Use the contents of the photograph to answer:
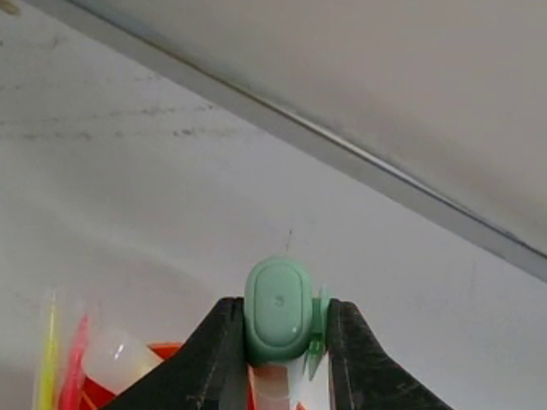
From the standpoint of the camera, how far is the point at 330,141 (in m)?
0.482

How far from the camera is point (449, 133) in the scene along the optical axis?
0.443 meters

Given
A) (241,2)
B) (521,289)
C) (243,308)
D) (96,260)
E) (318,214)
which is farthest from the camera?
(521,289)

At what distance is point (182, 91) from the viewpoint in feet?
1.462

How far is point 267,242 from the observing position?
1.395 ft

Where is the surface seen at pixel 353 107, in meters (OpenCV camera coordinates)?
(0.058, -0.069, 0.459)

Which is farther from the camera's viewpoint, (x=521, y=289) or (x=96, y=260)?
(x=521, y=289)

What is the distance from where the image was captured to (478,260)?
18.73 inches

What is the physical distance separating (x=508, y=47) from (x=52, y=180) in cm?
28.1

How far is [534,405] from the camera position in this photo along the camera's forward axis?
446mm

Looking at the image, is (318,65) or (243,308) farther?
(318,65)

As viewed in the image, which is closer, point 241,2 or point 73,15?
point 241,2

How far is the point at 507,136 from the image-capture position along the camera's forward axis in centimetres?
42.3

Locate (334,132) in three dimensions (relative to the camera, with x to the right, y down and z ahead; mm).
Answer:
(47, -55, 484)

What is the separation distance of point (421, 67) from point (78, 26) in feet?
0.761

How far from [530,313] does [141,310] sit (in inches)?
11.54

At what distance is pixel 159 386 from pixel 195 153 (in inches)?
13.73

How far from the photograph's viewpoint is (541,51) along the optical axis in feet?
1.159

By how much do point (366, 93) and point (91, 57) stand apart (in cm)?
18.6

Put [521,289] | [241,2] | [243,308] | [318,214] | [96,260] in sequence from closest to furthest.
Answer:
[243,308] → [96,260] → [241,2] → [318,214] → [521,289]

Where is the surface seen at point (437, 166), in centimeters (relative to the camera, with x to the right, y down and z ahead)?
(12.6, -2.9, 47.9)

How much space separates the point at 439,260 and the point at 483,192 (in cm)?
6.8

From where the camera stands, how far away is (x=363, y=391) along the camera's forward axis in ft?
0.288
